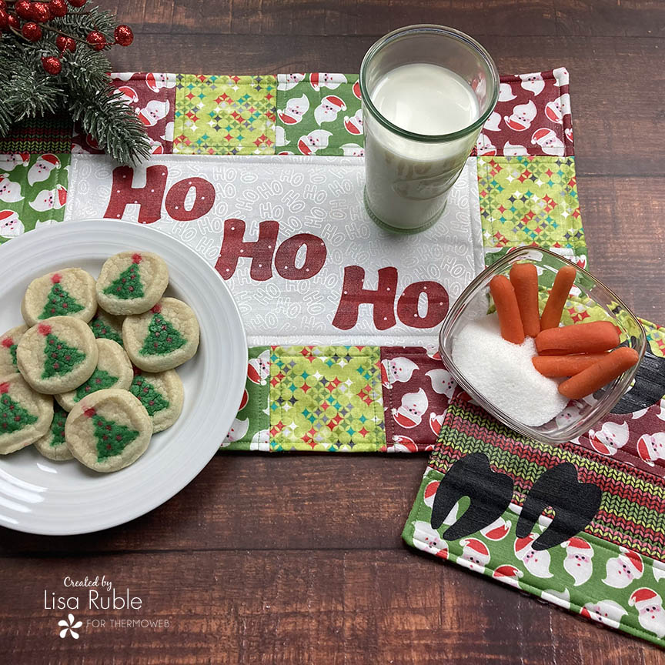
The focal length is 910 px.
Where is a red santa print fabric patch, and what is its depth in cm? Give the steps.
Pixel: (413, 396)
Endpoints: (413, 452), (414, 346)
Size in the image = √((414 − 413)² + (452 − 346)²) = 106 px
True size ≈ 7.1 cm
Distance = focal length × true size ÷ size in the image = 910 × 7.1 ÷ 106 = 61.0 cm
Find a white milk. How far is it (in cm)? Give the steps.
Pixel: (417, 162)
Endpoints: (397, 226), (434, 65)
Size in the image = √((434 − 397)² + (226 − 65)²) = 165 px
True size ≈ 10.6 cm
Distance = focal length × true size ÷ size in the image = 910 × 10.6 ÷ 165 = 58.5 cm
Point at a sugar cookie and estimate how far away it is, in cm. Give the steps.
Pixel: (108, 430)
Endpoints: (67, 445), (148, 416)
Size in the image = √((148 − 67)² + (445 − 416)²) = 86 px
True size ≈ 5.3 cm
Distance = focal length × true size ÷ size in the image = 910 × 5.3 ÷ 86 = 56.1 cm
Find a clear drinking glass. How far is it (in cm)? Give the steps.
Pixel: (411, 154)
Endpoints: (395, 229), (442, 26)
Size in the image = √((442 − 395)² + (229 − 26)²) = 208 px
True size ≈ 13.2 cm
Distance = focal length × true size ÷ size in the image = 910 × 13.2 ÷ 208 = 57.8 cm
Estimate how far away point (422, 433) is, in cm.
60.4
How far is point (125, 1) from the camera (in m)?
0.688
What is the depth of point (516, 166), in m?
0.663
